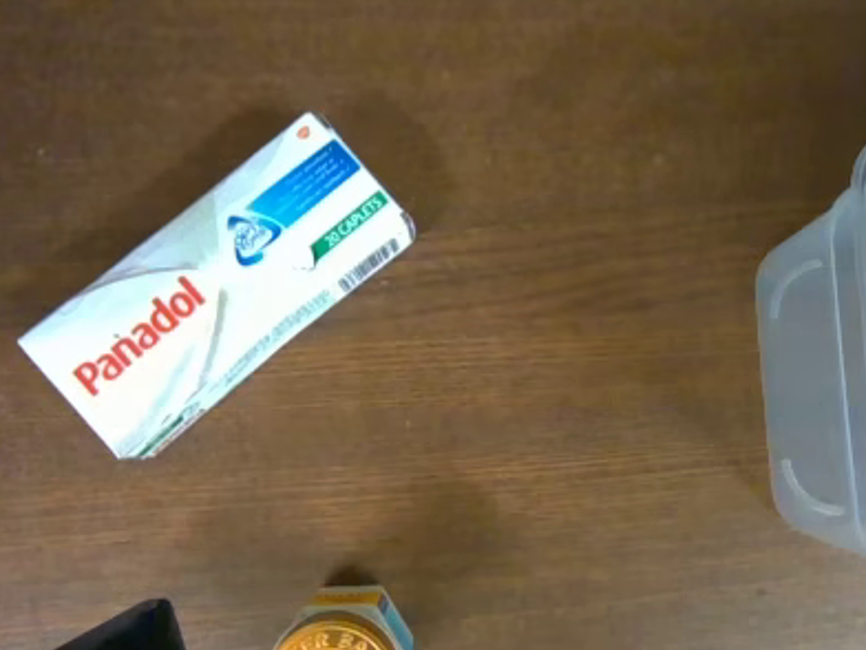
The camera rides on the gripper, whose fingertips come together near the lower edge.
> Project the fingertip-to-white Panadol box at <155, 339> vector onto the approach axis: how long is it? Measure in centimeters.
13.8 cm.
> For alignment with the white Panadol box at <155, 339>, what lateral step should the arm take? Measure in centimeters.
Left: 12.1 cm.
